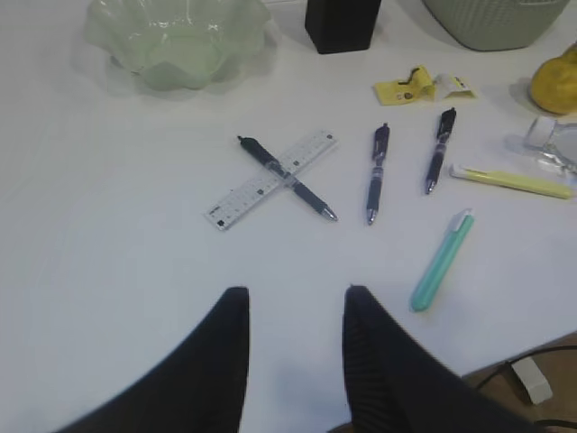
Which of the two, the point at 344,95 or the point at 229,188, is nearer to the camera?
the point at 229,188

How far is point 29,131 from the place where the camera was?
47.4 centimetres

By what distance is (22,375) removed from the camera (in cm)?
32.4

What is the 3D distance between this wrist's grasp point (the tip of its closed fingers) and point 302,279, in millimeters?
269

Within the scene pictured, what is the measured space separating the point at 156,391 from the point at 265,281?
1.030ft

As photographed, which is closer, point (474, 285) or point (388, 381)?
point (388, 381)

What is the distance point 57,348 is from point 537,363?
114.5 cm

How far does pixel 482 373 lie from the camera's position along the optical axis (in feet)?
1.178

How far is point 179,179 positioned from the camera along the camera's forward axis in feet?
1.470

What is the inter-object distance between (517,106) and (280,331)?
16.55 inches

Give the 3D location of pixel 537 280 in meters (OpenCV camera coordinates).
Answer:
(0.225, 0.071, 0.405)

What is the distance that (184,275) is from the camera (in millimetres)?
382

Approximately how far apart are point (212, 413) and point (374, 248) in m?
0.352

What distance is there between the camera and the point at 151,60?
0.559m

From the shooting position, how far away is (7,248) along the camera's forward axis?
386 millimetres

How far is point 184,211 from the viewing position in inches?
16.68

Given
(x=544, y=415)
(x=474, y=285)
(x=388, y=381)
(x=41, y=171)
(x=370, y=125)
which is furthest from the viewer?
(x=544, y=415)

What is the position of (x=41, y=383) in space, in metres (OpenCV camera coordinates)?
(-0.178, 0.131, 0.321)

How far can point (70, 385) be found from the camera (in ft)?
1.057

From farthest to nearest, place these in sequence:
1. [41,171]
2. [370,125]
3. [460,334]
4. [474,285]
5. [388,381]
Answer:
[370,125], [41,171], [474,285], [460,334], [388,381]

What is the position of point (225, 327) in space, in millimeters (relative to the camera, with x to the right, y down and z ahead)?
(-13, 27, 94)

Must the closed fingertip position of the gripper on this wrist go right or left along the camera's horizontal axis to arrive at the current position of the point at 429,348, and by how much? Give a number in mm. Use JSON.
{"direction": "right", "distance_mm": 110}

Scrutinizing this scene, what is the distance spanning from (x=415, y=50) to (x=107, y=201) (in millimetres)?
453

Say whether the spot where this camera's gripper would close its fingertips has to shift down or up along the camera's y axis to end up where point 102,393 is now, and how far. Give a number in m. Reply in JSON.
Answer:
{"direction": "down", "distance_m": 0.106}

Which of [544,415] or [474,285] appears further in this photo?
[544,415]

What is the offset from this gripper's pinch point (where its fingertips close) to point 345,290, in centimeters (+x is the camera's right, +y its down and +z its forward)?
(4.7, 4.5, 26.3)
